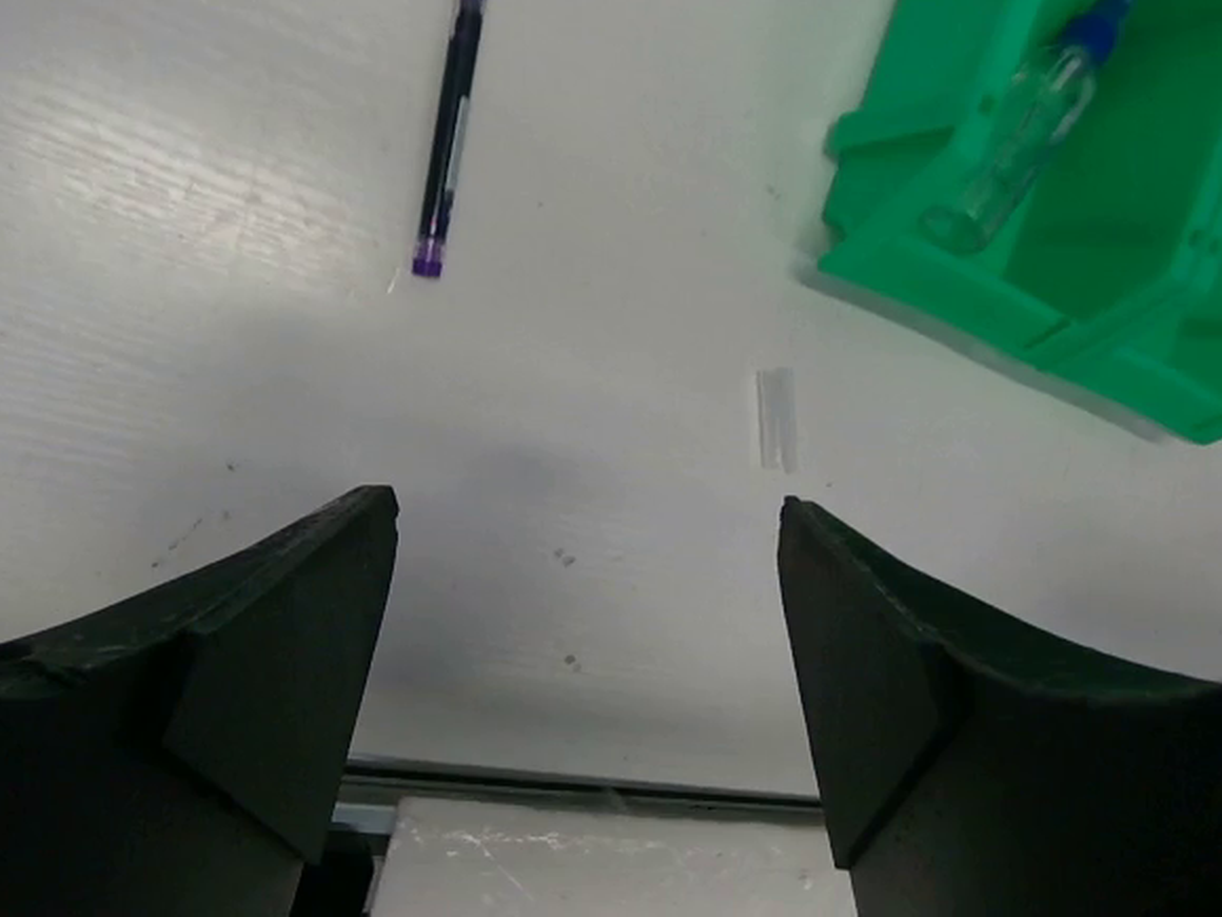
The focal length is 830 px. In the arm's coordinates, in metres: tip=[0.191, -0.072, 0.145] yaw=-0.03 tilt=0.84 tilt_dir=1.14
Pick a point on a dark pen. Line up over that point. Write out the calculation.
Dark pen: pixel (454, 106)
Going straight down, the gripper lands at: (427, 417)
Gap right in the image ≈ 0.008 m
Gap up in the image ≈ 0.101 m
Image right, in the arm's axes = (cos(yaw), sin(yaw)) = (cos(-0.03), sin(-0.03)) = (1.000, -0.030)
Image up, in the arm's axes = (-sin(yaw), cos(yaw)) = (0.030, 1.000)
Move = gap right × image right + gap up × image up = 0.008 × (1.000, -0.030) + 0.101 × (0.030, 1.000) = (0.011, 0.101) m
Target = tip + move = (0.191, -0.072) + (0.011, 0.101) = (0.202, 0.029) m
Length of the move = √(0.011² + 0.101²) = 0.102 m
Lined up before the move (within 0.02 m)? 0.102 ≥ 0.02, so no
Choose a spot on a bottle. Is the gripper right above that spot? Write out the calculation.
Bottle: pixel (1052, 89)
Going straight down, the gripper lands at: (427, 417)
Gap right in the image ≈ 0.248 m
Gap up in the image ≈ 0.129 m
Image right, in the arm's axes = (cos(yaw), sin(yaw)) = (cos(-0.03), sin(-0.03)) = (1.000, -0.030)
Image up, in the arm's axes = (-sin(yaw), cos(yaw)) = (0.030, 1.000)
Move = gap right × image right + gap up × image up = 0.248 × (1.000, -0.030) + 0.129 × (0.030, 1.000) = (0.252, 0.122) m
Target = tip + move = (0.191, -0.072) + (0.252, 0.122) = (0.443, 0.050) m
Length of the move = √(0.252² + 0.122²) = 0.280 m
Lined up (within 0.02 m)? 0.280 ≥ 0.02, so no
